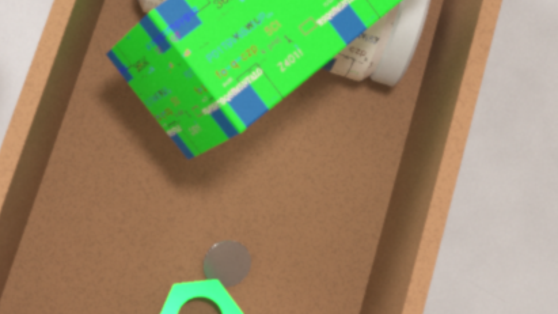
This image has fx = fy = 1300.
Distance of the box near <276, 8> from the lens, in mm? Roughly is fine.

The camera's distance to the box near <276, 8> comes out to 559 millimeters.

Distance of the coin near <227, 263> from the lens, in mm? Roughly is fine.

The camera's distance to the coin near <227, 263> comes out to 681 millimeters.

Distance of the spot at pixel <273, 102> from the lens, in mm? Roughly is fine.

The camera's distance to the spot at pixel <273, 102> comes out to 552 millimeters.

Distance of the spot at pixel <144, 301> from the lens, in mm? Roughly is fine.

The camera's distance to the spot at pixel <144, 301> comes out to 679 millimeters.

